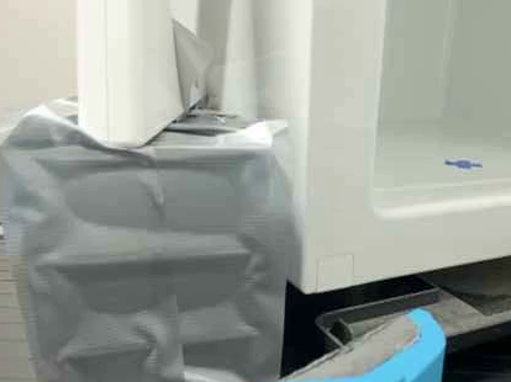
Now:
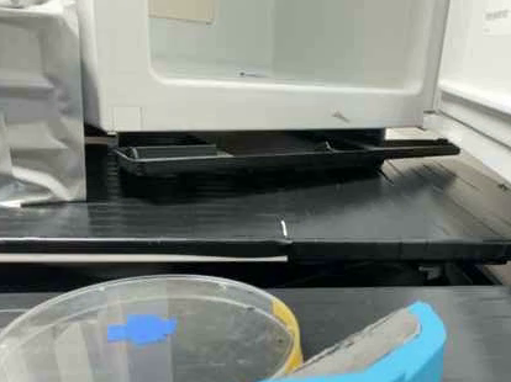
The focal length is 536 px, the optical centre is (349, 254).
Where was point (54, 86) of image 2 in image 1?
[250, 252]
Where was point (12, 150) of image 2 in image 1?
[186, 346]
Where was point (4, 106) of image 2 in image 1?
[179, 286]
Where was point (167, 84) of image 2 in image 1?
[388, 218]
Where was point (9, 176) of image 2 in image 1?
[178, 381]
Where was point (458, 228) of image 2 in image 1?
out of view
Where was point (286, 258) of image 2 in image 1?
out of view
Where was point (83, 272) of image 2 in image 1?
out of view
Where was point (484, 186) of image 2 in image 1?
out of view
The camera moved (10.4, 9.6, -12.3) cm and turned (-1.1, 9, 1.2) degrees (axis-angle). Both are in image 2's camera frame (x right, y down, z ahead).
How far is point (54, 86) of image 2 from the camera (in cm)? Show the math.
Same point in image 1: (250, 252)
Lens distortion: too large to triangulate
Depth by eye ≈ 32.2 cm
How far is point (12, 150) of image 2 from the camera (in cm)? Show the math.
Same point in image 1: (186, 346)
Lens distortion: too large to triangulate
Depth by eye ≈ 32.4 cm
